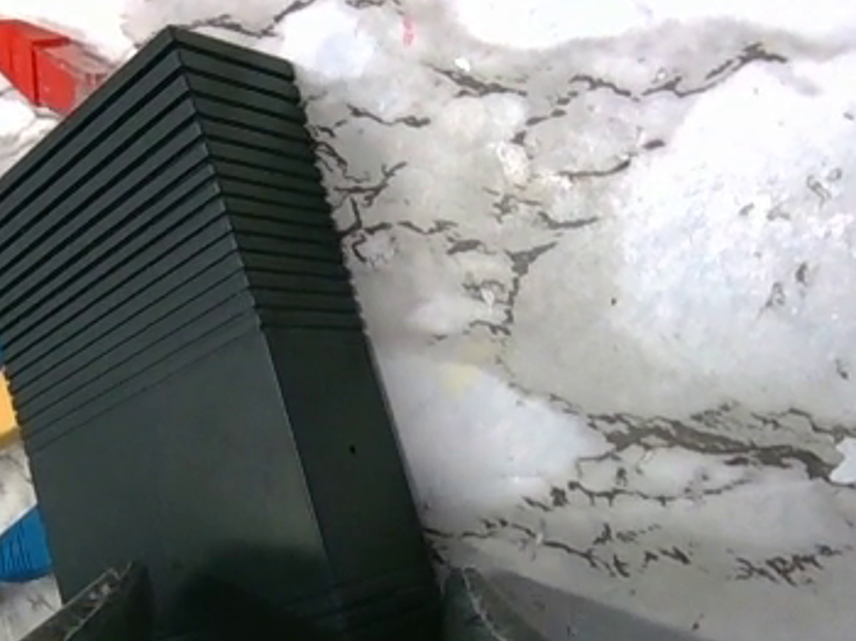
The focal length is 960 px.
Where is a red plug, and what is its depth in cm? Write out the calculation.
Location: (55, 69)
Edge pixels: (20, 91), (60, 35)
Size in pixels = √((60 − 20)² + (91 − 35)²) = 69 px
Real size ≈ 1.5 cm
Depth = focal length × real size ÷ size in pixels = 960 × 1.5 ÷ 69 = 20.9 cm
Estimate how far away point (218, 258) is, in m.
0.143
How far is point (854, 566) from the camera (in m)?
0.117
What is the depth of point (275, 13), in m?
0.167
